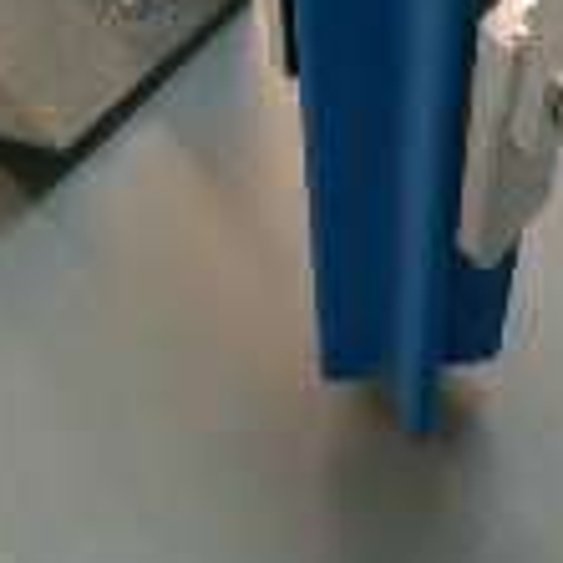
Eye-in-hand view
- The surface at (x=119, y=296) is how far from the camera? Give it in m.
- About 0.223 m from the camera.
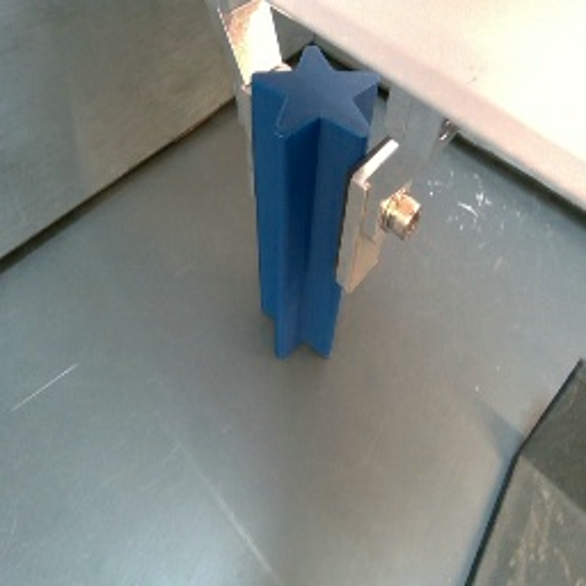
- The surface at (x=291, y=507) is how far from the camera? Give it in m.
- About 0.154 m from the camera.
